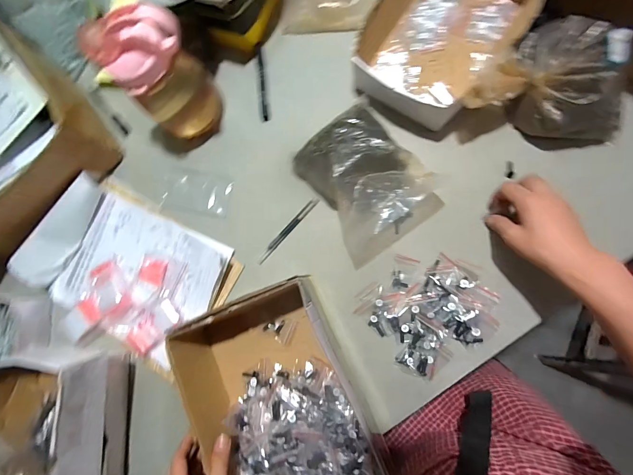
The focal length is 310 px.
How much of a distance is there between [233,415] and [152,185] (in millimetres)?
396

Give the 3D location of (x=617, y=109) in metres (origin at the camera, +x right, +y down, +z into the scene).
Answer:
(0.389, -0.166, 0.409)

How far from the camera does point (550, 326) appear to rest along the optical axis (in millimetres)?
1134

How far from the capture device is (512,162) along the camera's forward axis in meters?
0.46

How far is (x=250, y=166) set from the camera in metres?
0.52

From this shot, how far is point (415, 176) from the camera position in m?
0.44

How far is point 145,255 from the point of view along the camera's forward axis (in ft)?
1.72

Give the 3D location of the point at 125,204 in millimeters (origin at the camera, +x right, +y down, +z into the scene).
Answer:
(-328, -56, 538)

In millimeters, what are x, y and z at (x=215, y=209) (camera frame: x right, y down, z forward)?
(-168, -46, 522)

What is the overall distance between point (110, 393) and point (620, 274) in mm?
654

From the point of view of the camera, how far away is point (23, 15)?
0.54m

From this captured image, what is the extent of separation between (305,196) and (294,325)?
0.21 m

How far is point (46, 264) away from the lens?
563 mm

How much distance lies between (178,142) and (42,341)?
0.40 meters

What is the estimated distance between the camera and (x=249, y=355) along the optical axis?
485 millimetres

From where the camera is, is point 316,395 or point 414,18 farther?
point 414,18

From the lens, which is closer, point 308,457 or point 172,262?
point 308,457

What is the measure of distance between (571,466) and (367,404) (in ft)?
0.75

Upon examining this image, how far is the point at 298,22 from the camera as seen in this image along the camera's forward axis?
1.695ft

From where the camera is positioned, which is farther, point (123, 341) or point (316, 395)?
point (123, 341)

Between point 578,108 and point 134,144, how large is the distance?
2.175 feet

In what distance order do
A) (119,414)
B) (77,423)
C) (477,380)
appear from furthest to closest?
(477,380), (119,414), (77,423)

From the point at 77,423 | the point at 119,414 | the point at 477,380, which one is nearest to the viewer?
the point at 77,423
